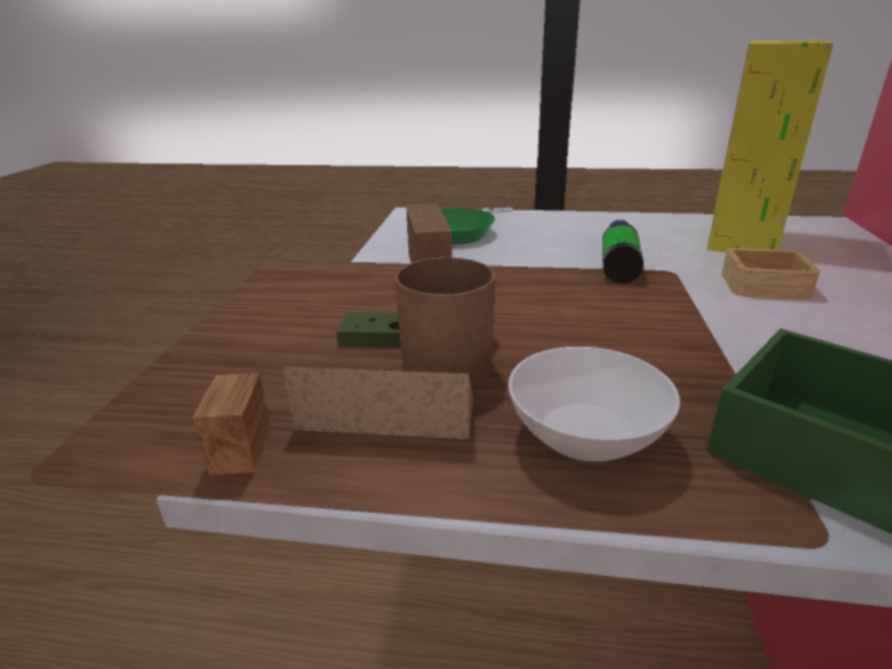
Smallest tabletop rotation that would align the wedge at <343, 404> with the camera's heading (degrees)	83
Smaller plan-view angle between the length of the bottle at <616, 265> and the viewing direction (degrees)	14
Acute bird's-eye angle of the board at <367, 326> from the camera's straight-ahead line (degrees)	85
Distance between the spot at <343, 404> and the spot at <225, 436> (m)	0.084
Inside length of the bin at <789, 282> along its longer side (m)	0.068
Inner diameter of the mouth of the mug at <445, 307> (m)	0.078
